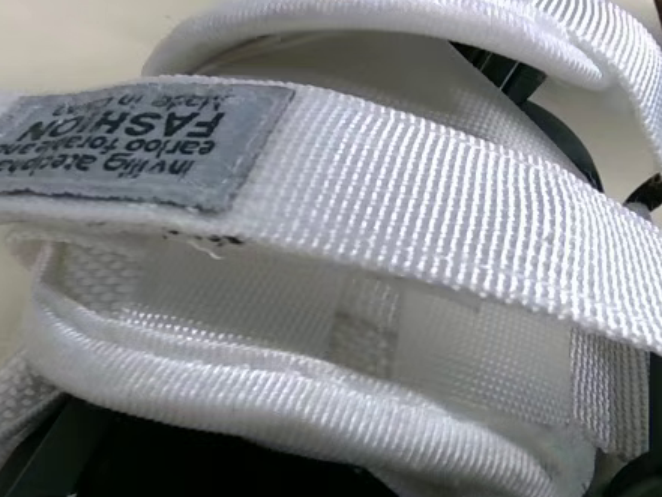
the grey label at (122, 144) depth value = 6.1 cm
point (153, 83) depth value = 6.7 cm
point (312, 123) depth value = 5.8 cm
point (314, 24) depth value = 6.9 cm
point (488, 421) depth value = 6.0 cm
point (278, 343) depth value = 6.0 cm
3D dist point (153, 83) to the grey label at (122, 144) = 1.0 cm
